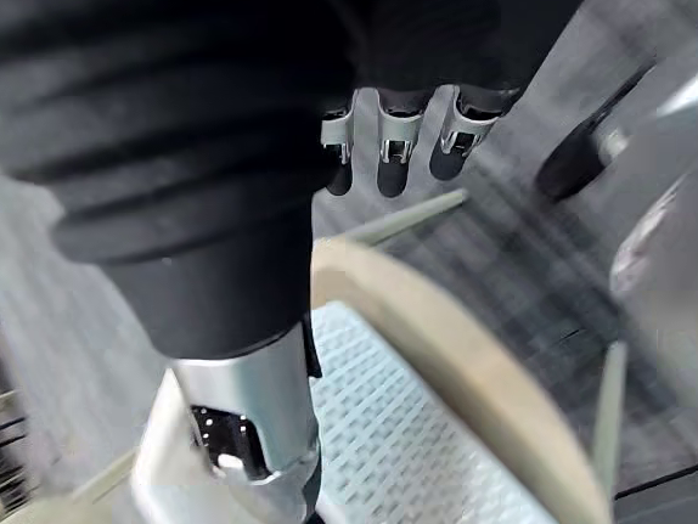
Prompt: Estimate the distance between the camera and the spot at (x=645, y=421). (in cm) No need to be exact. Leave out the unit.
Response: 58

Prompt: Tell me how far into the scene the spot at (x=556, y=123) sits, measured from the camera. (in cm) No need to be exact. Leave out the unit.
Response: 57

Prompt: need distance the spot at (x=300, y=415) to the spot at (x=519, y=16)
(in cm) No need to be exact. Leave out the unit.
Response: 8

